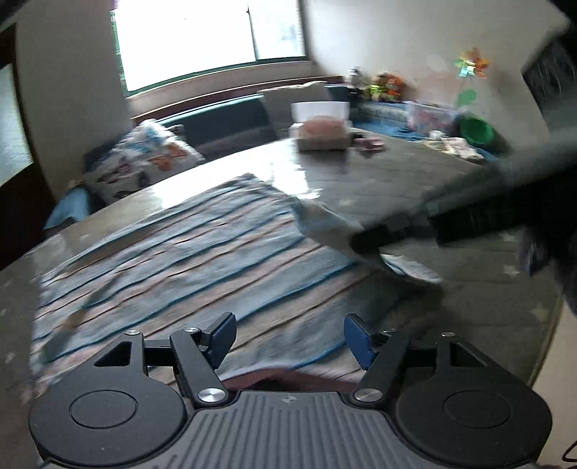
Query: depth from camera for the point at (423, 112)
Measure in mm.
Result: About 1595 mm from the camera.
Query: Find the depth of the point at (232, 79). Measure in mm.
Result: I'd say 2219 mm.
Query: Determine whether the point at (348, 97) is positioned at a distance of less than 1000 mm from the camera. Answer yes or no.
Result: no
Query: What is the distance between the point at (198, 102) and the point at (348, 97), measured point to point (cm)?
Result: Roughly 133.6 cm.
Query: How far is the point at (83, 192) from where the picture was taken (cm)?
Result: About 116.5 cm from the camera.
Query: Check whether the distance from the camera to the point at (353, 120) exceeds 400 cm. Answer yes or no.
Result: no
